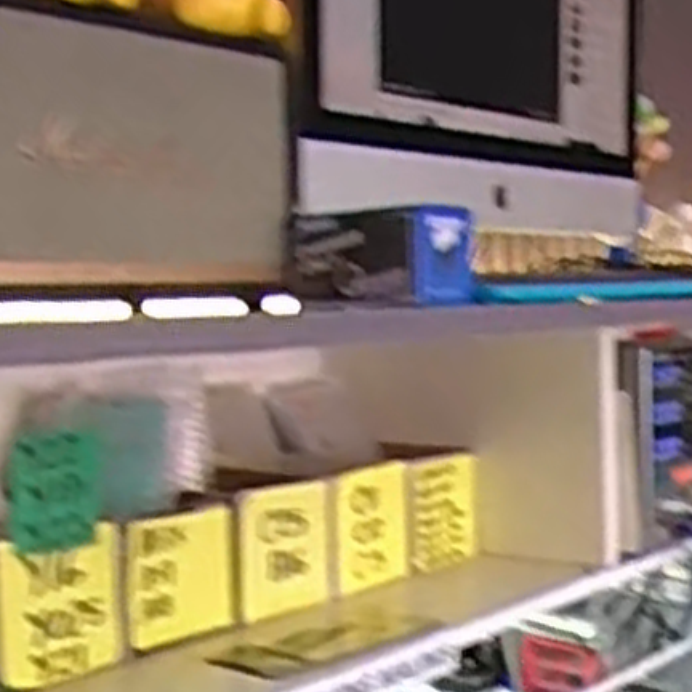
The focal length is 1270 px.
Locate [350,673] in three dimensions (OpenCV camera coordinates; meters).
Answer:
(0.002, 0.200, 0.769)

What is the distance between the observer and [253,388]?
109.4cm

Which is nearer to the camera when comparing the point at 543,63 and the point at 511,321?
the point at 511,321

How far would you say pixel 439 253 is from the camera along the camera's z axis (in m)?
0.84

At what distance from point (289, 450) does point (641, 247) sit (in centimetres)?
48.7

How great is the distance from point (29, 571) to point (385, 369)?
513 mm

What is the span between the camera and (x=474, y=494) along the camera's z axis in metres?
1.09

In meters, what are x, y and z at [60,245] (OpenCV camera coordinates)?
(-0.167, -0.058, 0.757)

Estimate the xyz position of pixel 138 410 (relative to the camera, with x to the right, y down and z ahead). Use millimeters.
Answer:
(-145, 46, 897)

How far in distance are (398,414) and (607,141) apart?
1.148ft

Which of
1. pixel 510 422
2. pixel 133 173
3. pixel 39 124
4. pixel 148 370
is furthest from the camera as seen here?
pixel 510 422

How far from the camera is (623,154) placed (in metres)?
1.30

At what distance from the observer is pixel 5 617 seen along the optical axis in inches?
28.56

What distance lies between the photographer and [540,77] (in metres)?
1.19

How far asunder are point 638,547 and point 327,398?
313 mm

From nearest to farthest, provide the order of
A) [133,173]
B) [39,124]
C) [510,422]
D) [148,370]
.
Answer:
[39,124], [133,173], [148,370], [510,422]

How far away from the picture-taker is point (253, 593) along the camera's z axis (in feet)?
2.93

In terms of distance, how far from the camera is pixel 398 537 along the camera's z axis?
1004 mm

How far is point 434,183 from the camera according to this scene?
107.3 cm

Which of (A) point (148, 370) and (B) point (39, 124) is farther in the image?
(A) point (148, 370)

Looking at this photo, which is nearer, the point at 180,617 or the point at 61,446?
the point at 61,446

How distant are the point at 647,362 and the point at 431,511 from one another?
0.21 m

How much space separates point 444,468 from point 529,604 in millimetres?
159
